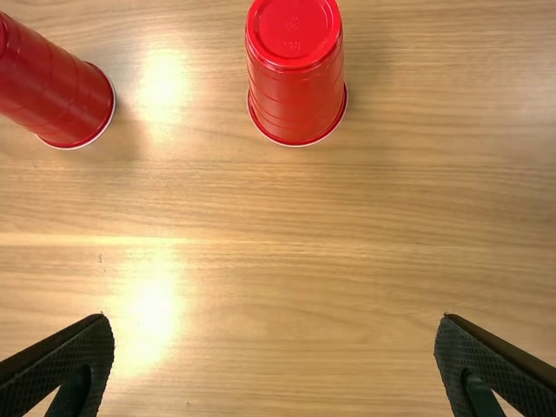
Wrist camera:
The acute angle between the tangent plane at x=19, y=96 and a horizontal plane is 84°.
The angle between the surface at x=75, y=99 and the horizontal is 80°.
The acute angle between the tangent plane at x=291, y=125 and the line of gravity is 8°.
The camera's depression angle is 83°.
